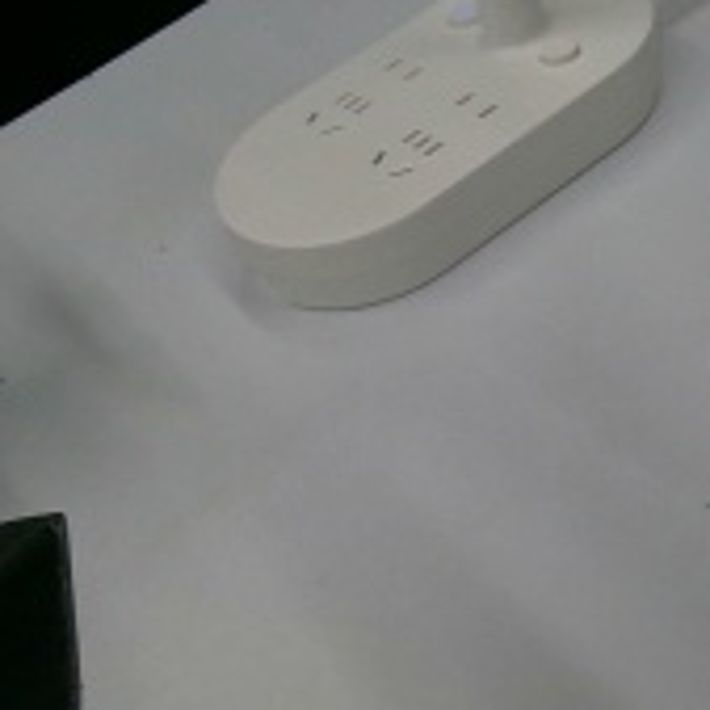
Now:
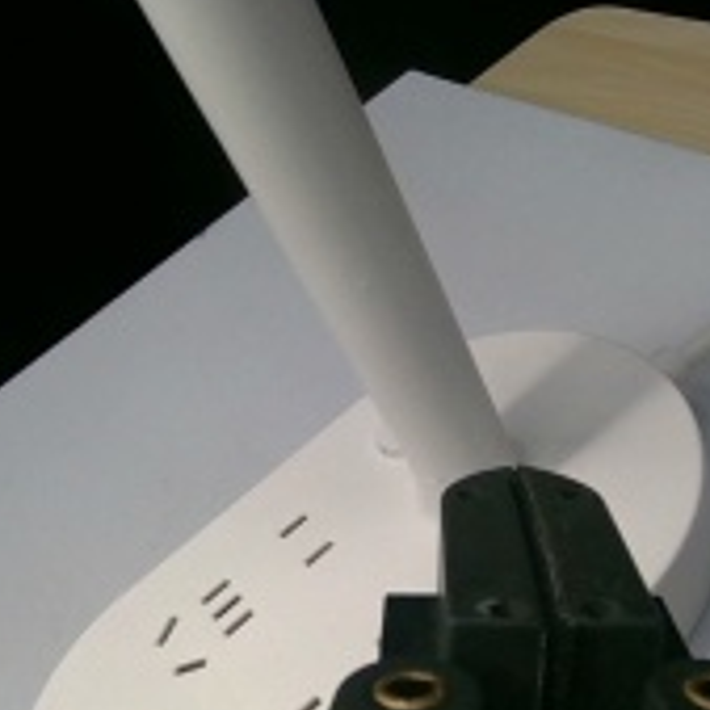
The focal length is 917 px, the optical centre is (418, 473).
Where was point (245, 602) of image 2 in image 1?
[365, 99]
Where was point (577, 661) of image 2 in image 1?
moved
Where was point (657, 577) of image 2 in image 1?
[625, 64]
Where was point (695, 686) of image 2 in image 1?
on the gripper
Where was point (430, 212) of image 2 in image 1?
out of view
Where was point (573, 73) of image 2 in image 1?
out of view
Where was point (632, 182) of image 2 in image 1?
out of view
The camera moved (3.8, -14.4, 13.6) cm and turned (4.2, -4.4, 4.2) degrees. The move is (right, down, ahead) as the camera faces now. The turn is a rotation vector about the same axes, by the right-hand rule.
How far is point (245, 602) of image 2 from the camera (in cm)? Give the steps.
Match in image 1: (365, 99)
Lens distortion: small
With the camera's turn undone = (365, 99) rotated by (-4.2, 4.4, -4.2) degrees = (412, 178)
Parallax in y = 178 − 602 = -424 px
Pixels from centre = 178 − 473 = -295 px
Depth = (focal length × move down − pixels from centre × move ahead) / parallax = (917 × (-14.4) − (-295) × 13.6) / (-424) = (-13204.8 − (-4012)) / (-424) = -9192.8 / (-424) = 21.7 cm
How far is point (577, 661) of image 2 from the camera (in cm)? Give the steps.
Match in image 1: it moved, so can't triangulate
Estimated depth ≈ 7.5 cm
